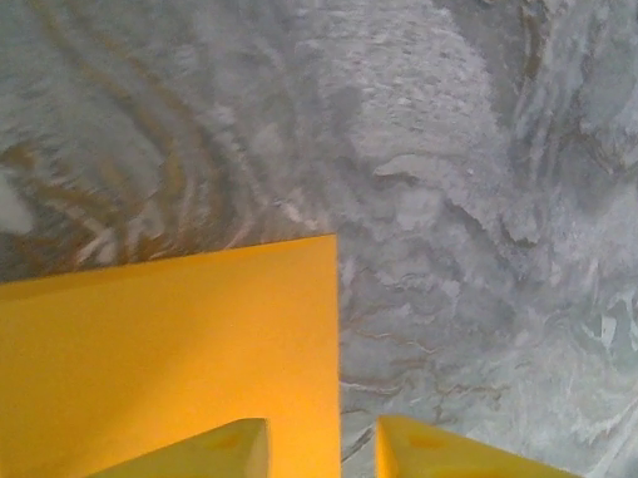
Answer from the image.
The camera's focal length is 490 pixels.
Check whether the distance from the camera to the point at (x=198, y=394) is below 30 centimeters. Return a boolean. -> True
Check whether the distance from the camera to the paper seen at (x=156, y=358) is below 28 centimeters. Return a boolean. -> True
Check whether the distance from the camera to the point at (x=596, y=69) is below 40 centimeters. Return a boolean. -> True
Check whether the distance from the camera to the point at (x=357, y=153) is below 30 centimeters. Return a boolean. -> True
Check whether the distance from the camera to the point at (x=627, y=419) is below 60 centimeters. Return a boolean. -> True
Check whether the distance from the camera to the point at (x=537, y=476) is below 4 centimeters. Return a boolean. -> False
